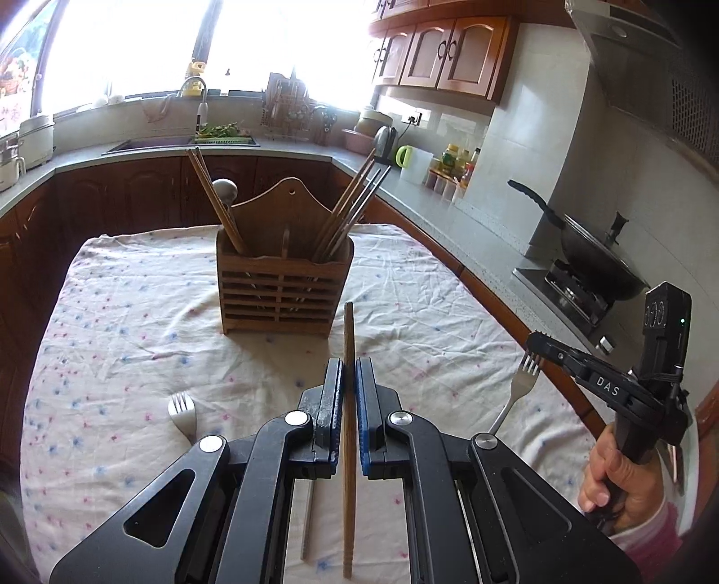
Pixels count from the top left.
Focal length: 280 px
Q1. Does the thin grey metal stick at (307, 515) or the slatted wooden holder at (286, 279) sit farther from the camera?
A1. slatted wooden holder

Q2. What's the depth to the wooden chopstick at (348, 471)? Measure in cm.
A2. 10.8

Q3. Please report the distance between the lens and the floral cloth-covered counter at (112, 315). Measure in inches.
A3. 11.3

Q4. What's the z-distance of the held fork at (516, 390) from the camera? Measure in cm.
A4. 21.1

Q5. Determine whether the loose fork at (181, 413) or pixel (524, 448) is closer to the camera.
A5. loose fork at (181, 413)

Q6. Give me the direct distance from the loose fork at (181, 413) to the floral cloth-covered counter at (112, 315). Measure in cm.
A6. 20.2

